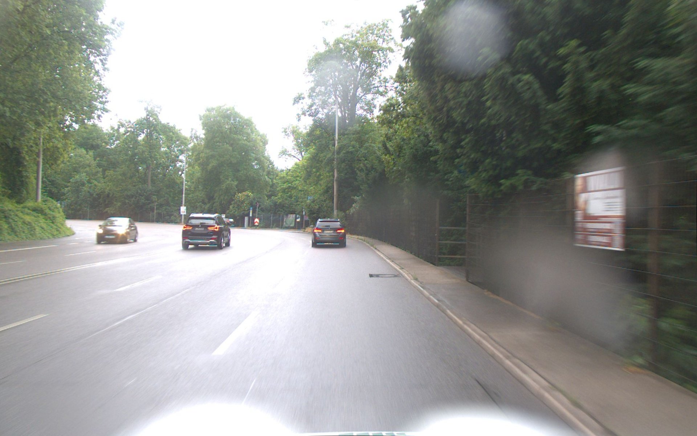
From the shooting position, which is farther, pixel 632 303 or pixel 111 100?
pixel 111 100

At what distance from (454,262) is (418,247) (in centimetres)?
307

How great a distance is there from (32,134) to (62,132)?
2022 cm

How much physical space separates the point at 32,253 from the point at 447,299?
1999cm

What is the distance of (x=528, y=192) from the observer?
9.39 meters

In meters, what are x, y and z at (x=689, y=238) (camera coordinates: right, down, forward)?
(3.57, 0.25, 6.25)

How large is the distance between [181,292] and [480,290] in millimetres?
5987

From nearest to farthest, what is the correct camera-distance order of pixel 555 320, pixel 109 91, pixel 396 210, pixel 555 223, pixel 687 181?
pixel 687 181 → pixel 555 320 → pixel 555 223 → pixel 396 210 → pixel 109 91

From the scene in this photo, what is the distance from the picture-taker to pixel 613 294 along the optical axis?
23.0ft

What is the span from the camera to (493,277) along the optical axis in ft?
37.0

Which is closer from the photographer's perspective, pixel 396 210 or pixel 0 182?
pixel 396 210

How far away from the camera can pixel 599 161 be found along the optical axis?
7.92m

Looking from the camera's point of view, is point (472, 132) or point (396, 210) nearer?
point (472, 132)

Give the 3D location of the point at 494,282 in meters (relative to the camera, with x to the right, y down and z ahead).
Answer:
(2.68, 1.24, 11.21)

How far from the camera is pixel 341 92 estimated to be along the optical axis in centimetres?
5296

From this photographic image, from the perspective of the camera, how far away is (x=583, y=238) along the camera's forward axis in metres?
7.22

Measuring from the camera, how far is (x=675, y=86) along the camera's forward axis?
652cm

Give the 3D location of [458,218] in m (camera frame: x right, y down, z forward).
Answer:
(3.36, 0.13, 18.83)

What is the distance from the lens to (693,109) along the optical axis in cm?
631

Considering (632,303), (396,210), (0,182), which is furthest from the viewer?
(0,182)

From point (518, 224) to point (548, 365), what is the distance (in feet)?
14.9

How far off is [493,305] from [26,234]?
115 feet

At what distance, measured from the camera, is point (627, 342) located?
6697 millimetres
